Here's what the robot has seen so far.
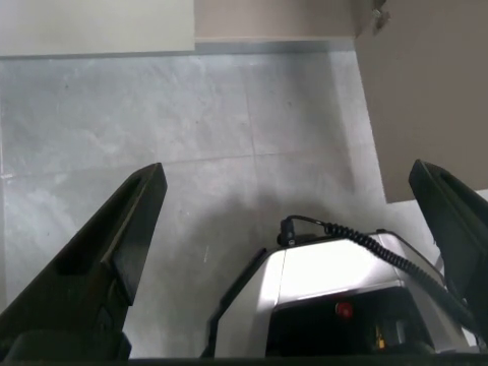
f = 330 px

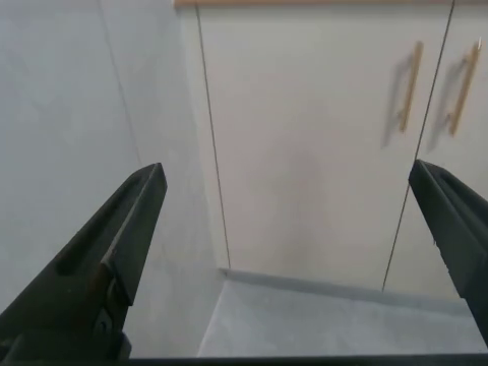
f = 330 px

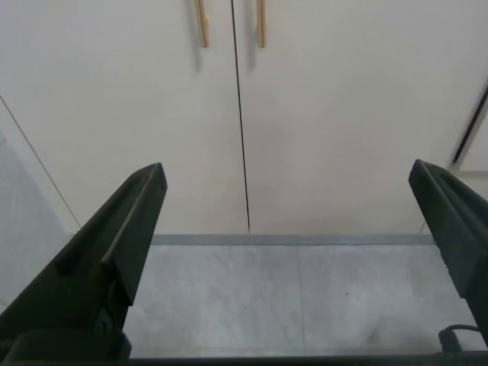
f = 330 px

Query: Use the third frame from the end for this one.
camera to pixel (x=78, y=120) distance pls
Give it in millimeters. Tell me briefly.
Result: I'd estimate 761 mm.
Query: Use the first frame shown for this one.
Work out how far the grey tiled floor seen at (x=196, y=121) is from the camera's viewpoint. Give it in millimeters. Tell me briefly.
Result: Looks like 799 mm.
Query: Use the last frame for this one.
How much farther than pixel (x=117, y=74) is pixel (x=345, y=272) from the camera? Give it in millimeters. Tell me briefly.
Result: 271 mm farther.
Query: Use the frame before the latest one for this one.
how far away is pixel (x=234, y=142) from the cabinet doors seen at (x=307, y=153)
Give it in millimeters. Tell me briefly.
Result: roughly 149 mm
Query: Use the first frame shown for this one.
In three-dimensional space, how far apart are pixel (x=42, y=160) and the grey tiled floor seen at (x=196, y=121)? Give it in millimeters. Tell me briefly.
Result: Looks like 340 mm.
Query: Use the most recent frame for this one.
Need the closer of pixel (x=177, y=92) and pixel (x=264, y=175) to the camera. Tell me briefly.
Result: Pixel (x=177, y=92) sits closer.
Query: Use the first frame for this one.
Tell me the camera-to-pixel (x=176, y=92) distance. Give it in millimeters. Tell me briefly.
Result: The depth is 801 mm.
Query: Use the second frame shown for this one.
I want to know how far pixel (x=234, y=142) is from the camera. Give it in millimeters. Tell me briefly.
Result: I'd say 674 mm.
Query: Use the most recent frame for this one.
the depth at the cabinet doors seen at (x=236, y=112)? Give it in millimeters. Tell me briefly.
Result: Looks like 562 mm.
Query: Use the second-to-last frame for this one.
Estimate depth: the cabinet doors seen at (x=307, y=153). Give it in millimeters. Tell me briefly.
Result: The camera is 644 mm from the cabinet doors seen at (x=307, y=153).
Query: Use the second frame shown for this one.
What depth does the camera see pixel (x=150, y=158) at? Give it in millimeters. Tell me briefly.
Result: About 542 mm from the camera.
